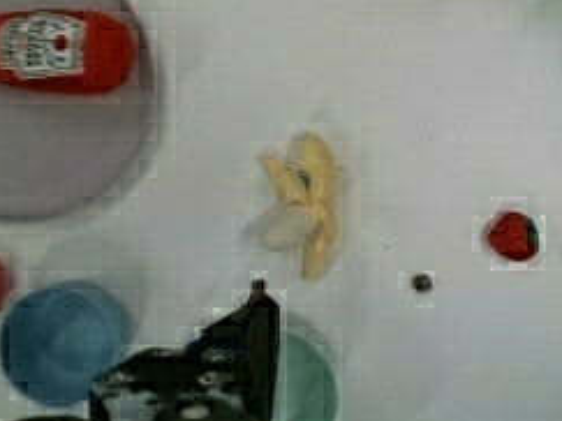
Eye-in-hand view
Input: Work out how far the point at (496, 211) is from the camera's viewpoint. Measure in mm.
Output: 586 millimeters
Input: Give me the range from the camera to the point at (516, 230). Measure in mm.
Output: 579 millimeters
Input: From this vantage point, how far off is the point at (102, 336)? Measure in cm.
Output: 59.3 centimeters
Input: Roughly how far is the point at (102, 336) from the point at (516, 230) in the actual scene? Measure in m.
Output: 0.350 meters
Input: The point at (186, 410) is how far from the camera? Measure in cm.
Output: 10.4 centimeters
